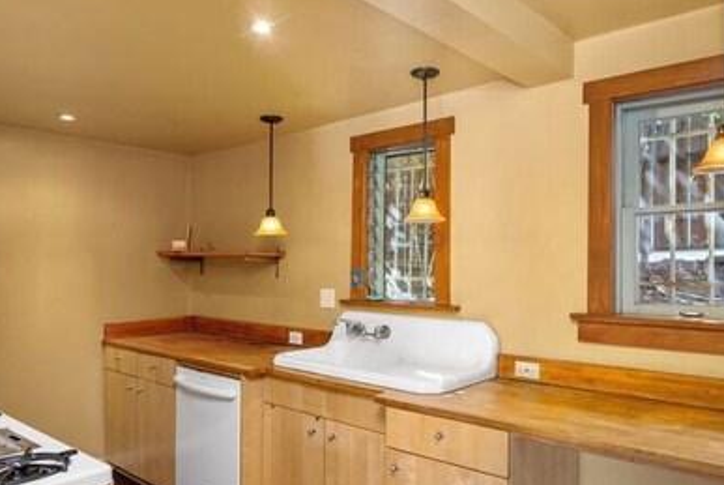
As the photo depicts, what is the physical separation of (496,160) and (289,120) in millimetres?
1447

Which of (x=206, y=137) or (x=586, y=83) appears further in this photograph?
(x=206, y=137)

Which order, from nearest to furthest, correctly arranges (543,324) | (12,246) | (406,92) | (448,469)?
1. (448,469)
2. (543,324)
3. (406,92)
4. (12,246)

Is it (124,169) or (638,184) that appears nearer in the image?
(638,184)

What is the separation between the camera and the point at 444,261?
2.85 meters

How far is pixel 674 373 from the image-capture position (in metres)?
2.03

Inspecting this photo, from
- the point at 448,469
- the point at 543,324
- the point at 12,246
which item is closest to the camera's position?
the point at 448,469

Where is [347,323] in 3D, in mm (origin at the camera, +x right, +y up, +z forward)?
(-76, -462, 3203)

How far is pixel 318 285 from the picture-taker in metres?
3.57

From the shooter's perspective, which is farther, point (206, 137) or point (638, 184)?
point (206, 137)

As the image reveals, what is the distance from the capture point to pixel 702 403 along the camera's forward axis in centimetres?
194

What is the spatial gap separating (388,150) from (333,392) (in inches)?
57.1

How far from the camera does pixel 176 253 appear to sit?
14.1ft

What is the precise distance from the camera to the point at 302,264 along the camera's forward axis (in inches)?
145

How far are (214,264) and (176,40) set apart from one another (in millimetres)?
2280

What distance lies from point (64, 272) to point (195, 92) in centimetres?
175

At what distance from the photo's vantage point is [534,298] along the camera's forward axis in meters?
2.47

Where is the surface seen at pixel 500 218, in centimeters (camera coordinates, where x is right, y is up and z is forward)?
(66, 11, 262)

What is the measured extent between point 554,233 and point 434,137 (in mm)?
871

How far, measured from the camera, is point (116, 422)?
12.9ft

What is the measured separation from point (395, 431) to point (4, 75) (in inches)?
96.2

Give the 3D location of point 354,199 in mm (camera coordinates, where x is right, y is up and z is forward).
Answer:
(-34, 253, 3379)

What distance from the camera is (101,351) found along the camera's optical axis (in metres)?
4.10
